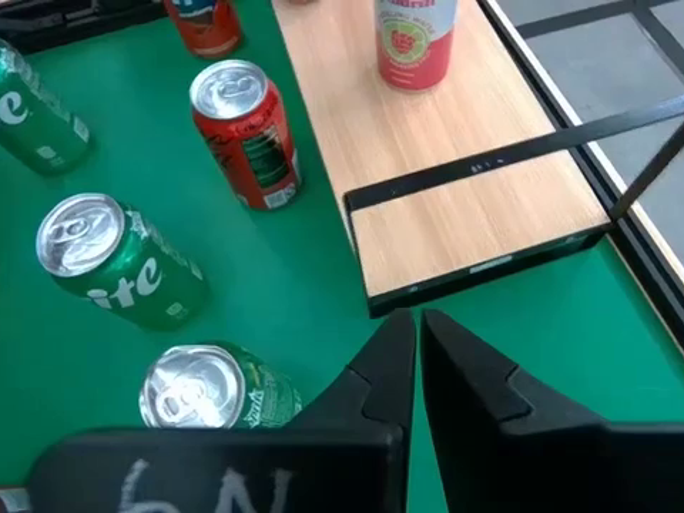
Would moving the gripper leftward in the image take it from the red canned beverage at pixel 238,111 toward the green canned beverage at pixel 109,258? Yes.
For the green canned beverage at pixel 109,258 to have a smaller x coordinate than the red canned beverage at pixel 238,111, which way must the x-axis increase across the image: left or right? Right.
If the picture loses rows of pixels from its top, does the green canned beverage at pixel 109,258 outlast the red canned beverage at pixel 238,111? Yes.
